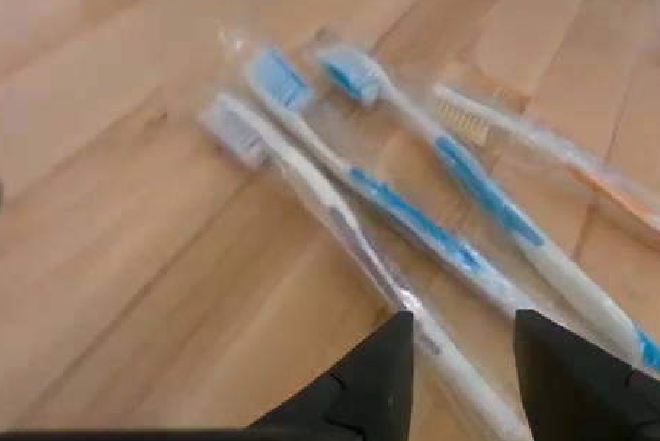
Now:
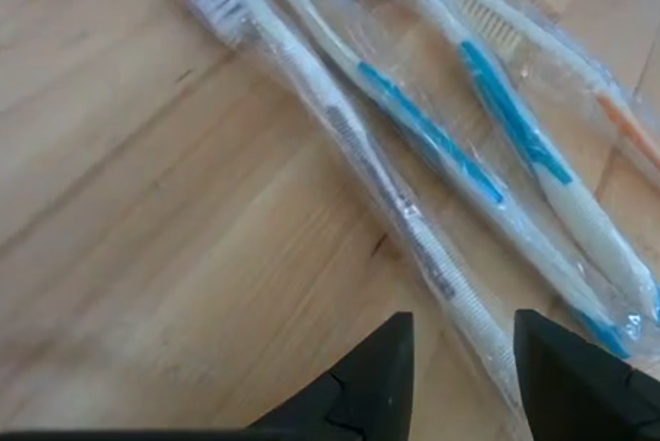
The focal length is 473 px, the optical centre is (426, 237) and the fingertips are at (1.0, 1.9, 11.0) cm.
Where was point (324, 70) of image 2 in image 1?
[324, 179]
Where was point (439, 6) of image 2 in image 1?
[417, 112]
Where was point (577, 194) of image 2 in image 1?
[551, 253]
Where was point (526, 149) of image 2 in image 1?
[502, 220]
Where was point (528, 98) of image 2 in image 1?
[501, 176]
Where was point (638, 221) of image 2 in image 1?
[620, 270]
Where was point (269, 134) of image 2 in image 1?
[281, 239]
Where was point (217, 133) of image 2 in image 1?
[241, 243]
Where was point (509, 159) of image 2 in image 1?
[489, 232]
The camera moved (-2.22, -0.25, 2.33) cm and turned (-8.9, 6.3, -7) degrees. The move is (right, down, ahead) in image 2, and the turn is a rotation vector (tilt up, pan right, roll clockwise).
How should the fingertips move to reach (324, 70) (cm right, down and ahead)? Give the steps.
Match in image 1: (324, 179)
Lens distortion: small
Corrected for the turn = (324, 179) rotated by (8.9, -6.3, 7) degrees = (277, 83)
Shift in x = 277 - 324 = -47 px
Pixels from centre = 277 - 426 = -149 px
Depth = (focal length · move right - pixels from centre · move ahead) / shift = (473 · (-2.22) - (-149) · 2.33) / (-47) = (-1050.06 - (-347.17)) / (-47) = -702.89 / (-47) = 15.0 cm
Right of the camera = (x - centre x) · depth / focal length = (324 - 426) · 15.0 / 473 = -3.2 cm
Down from the camera = (y - centre y) · depth / focal length = (70 - 237) · 15.0 / 473 = -5.3 cm
Offset = (right, down, depth) - fingertips = (-3.2, -5.3, 15.0) - (1.0, 1.9, 11.0) = (-4.2, -7.2, 4.0) cm
Between the fingers? no
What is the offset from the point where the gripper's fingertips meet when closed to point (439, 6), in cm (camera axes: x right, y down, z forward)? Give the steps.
Match in image 1: (417, 112)
Lens distortion: small
Corrected for the turn = (417, 112) rotated by (8.9, -6.3, 7) degrees = (384, 25)
Shift in x = 384 - 439 = -55 px
Pixels from centre = 384 - 426 = -42 px
Depth = (focal length · move right - pixels from centre · move ahead) / shift = (473 · (-2.22) - (-42) · 2.33) / (-55) = (-1050.06 - (-97.86)) / (-55) = -952.2 / (-55) = 17.3 cm
Right of the camera = (x - centre x) · depth / focal length = (439 - 426) · 17.3 / 473 = 0.5 cm
Down from the camera = (y - centre y) · depth / focal length = (6 - 237) · 17.3 / 473 = -8.4 cm
Offset = (right, down, depth) - fingertips = (0.5, -8.4, 17.3) - (1.0, 1.9, 11.0) = (-0.5, -10.3, 6.3) cm
Between the fingers? no
